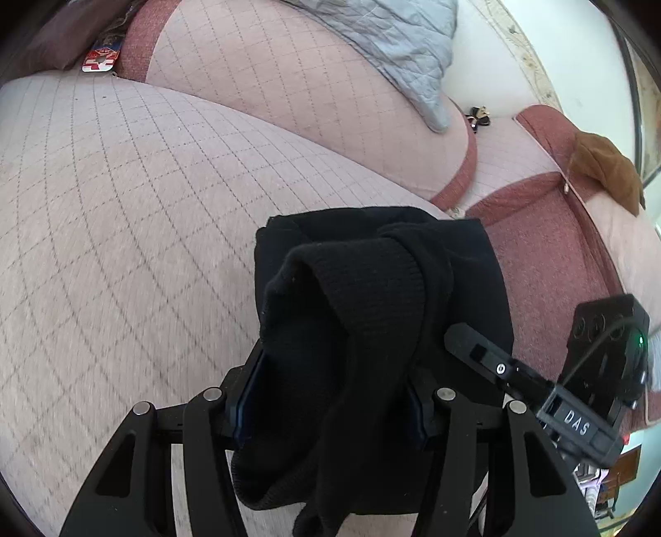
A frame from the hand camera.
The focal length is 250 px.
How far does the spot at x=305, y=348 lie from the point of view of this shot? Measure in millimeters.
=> Around 98 millimeters.
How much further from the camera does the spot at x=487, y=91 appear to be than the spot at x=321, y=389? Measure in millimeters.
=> The spot at x=487, y=91 is farther by 417 millimeters.
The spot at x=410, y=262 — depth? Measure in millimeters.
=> 97 millimeters.
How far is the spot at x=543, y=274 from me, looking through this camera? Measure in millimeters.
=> Roughly 486 millimeters.
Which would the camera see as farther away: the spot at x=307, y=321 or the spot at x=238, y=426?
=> The spot at x=307, y=321 is further away.
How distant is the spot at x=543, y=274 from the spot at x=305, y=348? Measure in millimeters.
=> That's roughly 685 millimeters.
